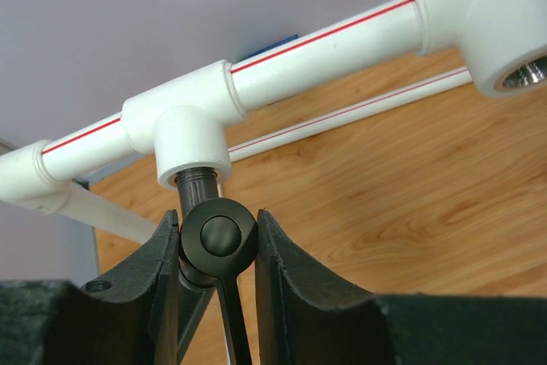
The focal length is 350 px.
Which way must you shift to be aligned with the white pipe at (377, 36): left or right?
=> right
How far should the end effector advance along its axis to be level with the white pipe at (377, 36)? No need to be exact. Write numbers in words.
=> seven centimetres
